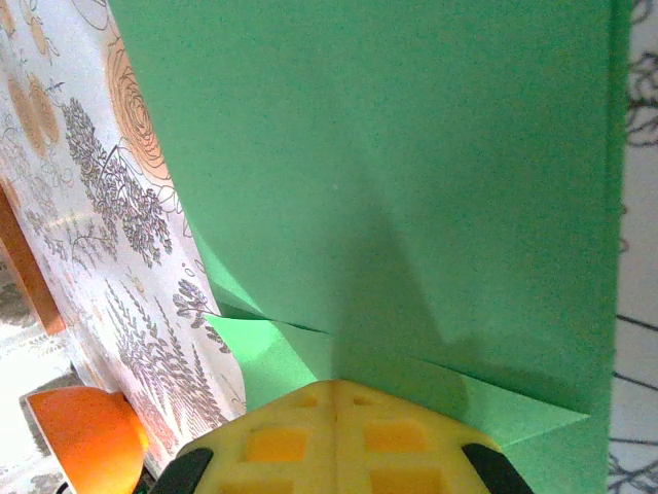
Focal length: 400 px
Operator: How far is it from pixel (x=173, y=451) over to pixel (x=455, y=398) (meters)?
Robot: Best guess: 0.267 m.
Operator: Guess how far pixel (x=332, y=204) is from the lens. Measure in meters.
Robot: Its depth is about 0.072 m.
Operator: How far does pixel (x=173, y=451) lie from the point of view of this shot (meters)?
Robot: Pixel (x=173, y=451) sits about 0.272 m away.
